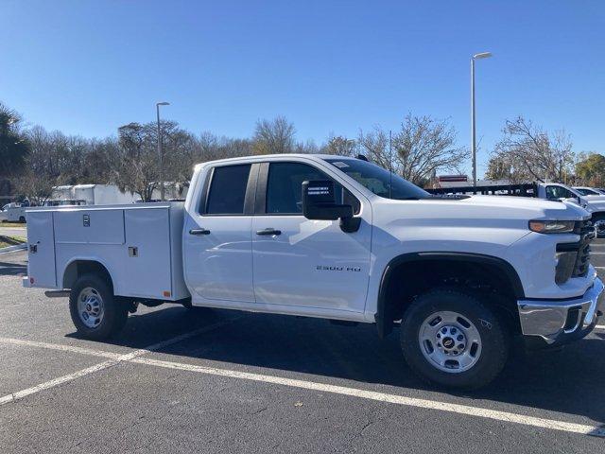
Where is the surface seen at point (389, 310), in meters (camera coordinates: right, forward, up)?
(0.79, 4.94, -0.76)

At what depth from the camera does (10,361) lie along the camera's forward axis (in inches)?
235

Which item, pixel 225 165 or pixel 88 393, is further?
pixel 225 165

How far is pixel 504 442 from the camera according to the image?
3746mm

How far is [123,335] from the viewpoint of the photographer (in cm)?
701

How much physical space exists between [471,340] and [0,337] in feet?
19.6

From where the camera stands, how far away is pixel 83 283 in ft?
22.1

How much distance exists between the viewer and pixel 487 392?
4.66m

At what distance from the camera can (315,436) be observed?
3939mm

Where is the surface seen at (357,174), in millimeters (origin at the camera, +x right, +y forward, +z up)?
(546, 5379, 518)

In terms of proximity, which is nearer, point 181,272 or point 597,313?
point 597,313

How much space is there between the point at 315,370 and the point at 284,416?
1.13 metres

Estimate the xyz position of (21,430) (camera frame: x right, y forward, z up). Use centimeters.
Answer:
(-217, 421, -157)

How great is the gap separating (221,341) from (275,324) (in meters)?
0.97

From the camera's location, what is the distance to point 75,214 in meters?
6.73

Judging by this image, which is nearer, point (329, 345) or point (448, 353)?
point (448, 353)

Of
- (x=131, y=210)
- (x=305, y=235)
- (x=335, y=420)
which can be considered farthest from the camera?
(x=131, y=210)

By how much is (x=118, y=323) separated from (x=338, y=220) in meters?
3.32

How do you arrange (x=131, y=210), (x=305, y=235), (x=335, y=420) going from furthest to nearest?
(x=131, y=210)
(x=305, y=235)
(x=335, y=420)

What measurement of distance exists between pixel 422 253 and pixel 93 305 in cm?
424

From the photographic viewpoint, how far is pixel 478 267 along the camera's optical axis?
4617mm

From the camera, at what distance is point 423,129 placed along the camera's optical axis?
2425cm

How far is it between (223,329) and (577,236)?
14.6 feet
